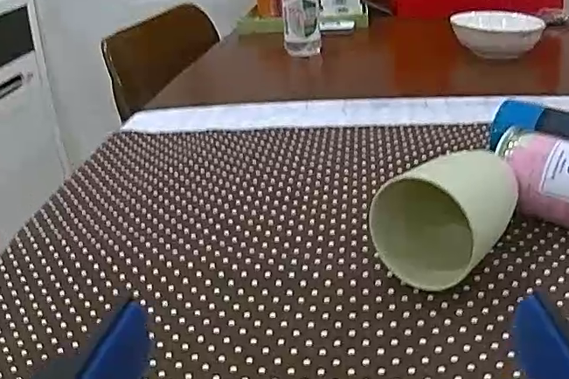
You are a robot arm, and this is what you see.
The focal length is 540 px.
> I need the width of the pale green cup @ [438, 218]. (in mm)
110 millimetres.
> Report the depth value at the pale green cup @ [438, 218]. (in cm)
38.1 centimetres.
